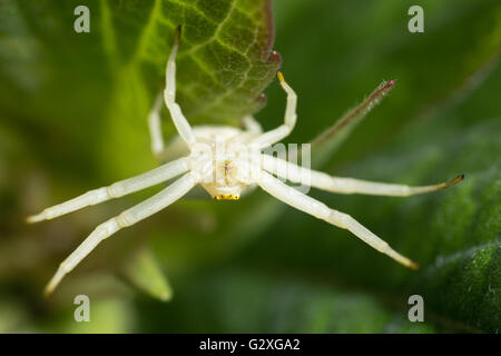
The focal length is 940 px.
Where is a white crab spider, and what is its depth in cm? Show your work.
Position in the image: (224, 176)
Endpoints: (27, 219), (461, 176)
Span in pixels = √((461 − 27)² + (219 − 176)²) = 436 px
Actual span ≈ 2.3 cm
Distance = focal length × actual span ÷ span in pixels = 940 × 2.3 ÷ 436 = 5.0 cm
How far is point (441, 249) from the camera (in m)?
0.048
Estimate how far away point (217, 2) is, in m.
0.042
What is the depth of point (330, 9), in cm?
6.0
